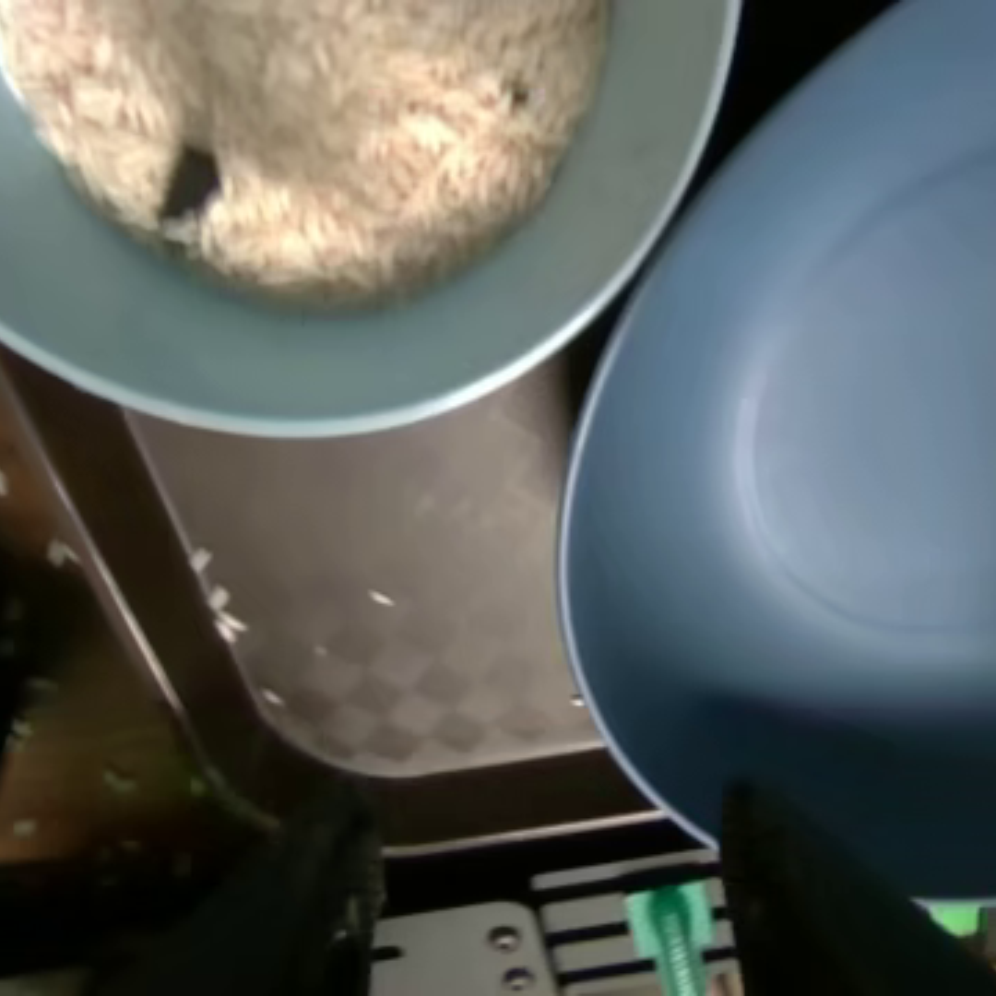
> Can you tell me the distance from the gripper's fingers to the light-blue cup? No need to be exact.
roughly 9 cm
